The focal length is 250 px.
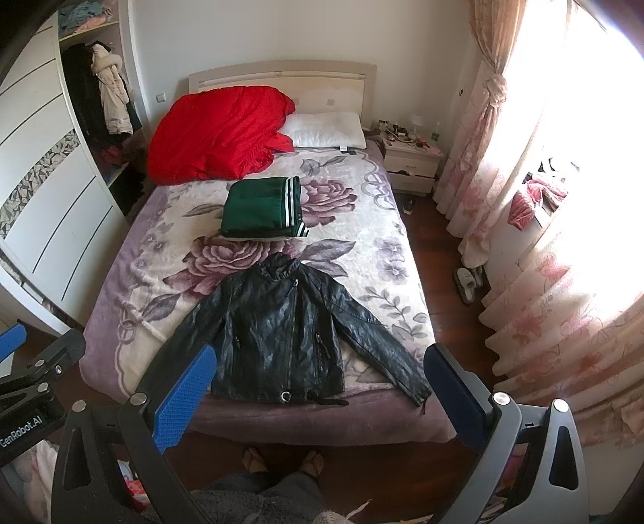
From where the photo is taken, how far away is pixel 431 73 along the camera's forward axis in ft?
4.672

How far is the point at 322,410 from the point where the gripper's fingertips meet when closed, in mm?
706

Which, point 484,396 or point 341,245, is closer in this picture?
point 484,396

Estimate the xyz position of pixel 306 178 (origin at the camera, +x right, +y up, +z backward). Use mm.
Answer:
(-69, 541, -1345)

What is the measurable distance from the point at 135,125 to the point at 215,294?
2198mm

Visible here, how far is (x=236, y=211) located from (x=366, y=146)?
3.648 ft

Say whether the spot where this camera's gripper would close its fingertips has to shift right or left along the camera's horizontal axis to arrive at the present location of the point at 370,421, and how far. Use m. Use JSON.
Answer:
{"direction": "right", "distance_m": 0.175}

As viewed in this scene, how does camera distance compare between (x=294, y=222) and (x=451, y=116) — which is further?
(x=451, y=116)

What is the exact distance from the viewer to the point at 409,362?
0.792m

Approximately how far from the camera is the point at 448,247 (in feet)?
5.932

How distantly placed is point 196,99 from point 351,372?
2.006 m

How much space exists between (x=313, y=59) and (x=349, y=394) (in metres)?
2.184

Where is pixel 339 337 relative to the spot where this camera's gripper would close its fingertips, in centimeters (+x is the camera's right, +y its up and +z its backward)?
(7.4, -18.6, -71.2)

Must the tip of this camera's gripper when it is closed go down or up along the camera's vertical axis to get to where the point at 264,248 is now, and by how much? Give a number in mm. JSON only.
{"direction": "up", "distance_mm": 143}

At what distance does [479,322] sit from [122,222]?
305.0 cm

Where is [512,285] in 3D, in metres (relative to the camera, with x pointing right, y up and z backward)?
(1.136, -0.072, -1.122)

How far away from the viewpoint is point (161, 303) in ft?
2.975

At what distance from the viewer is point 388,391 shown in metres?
0.734

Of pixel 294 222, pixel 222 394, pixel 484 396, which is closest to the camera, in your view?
pixel 484 396

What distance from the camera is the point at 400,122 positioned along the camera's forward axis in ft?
6.070

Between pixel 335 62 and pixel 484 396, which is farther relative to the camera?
pixel 335 62

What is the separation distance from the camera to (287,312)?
885 millimetres

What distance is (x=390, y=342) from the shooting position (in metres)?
0.835

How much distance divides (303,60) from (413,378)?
86.48 inches

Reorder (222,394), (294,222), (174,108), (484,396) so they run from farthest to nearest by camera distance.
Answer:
(174,108), (294,222), (222,394), (484,396)

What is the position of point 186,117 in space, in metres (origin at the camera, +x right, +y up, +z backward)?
(-0.931, 1.100, -1.317)

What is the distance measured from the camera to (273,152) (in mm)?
1515
